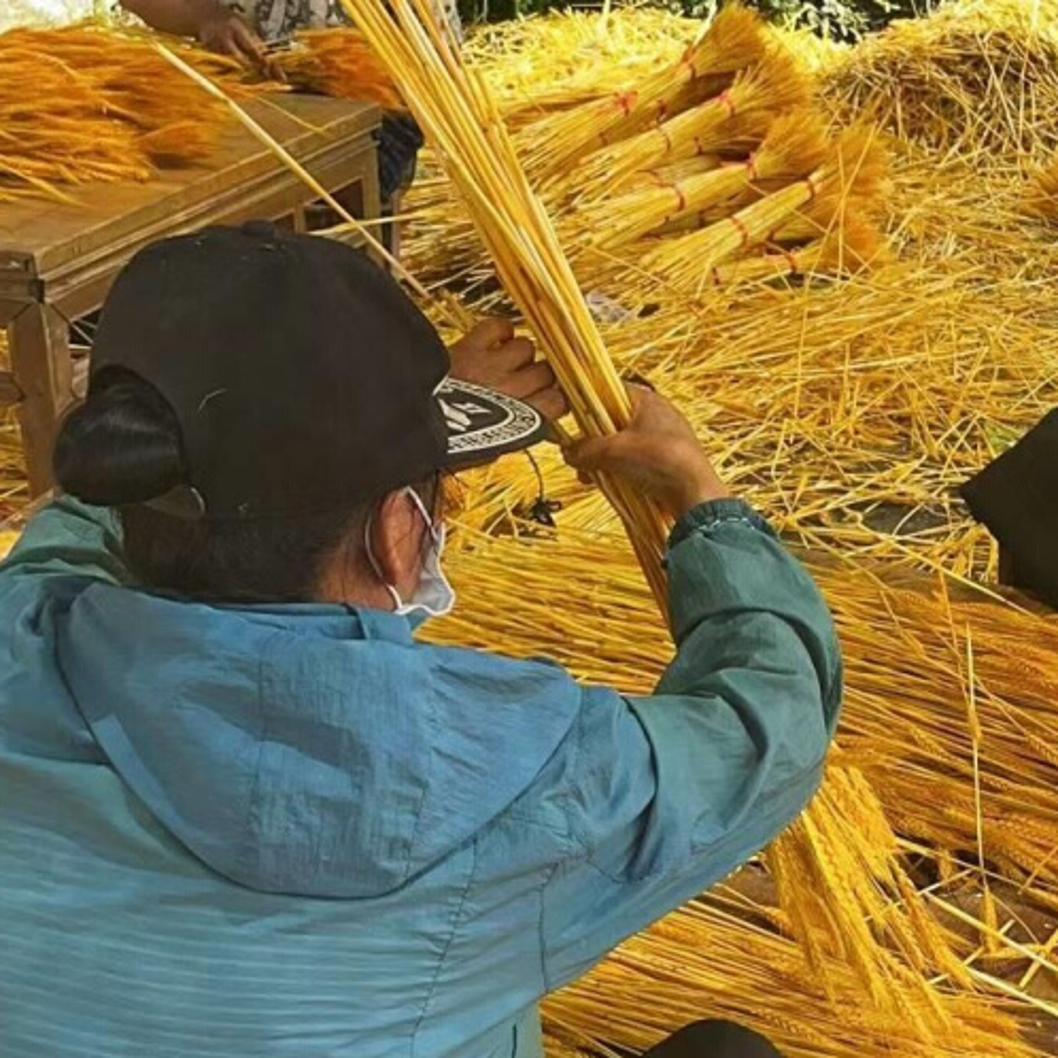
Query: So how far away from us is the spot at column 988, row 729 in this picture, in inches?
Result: 84 inches
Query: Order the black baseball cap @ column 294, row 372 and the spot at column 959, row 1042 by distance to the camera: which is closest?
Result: the black baseball cap @ column 294, row 372
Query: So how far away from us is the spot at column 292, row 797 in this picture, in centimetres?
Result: 129 centimetres
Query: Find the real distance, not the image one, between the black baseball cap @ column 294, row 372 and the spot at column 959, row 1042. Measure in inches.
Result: 27 inches
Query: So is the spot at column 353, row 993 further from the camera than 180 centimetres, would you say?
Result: no
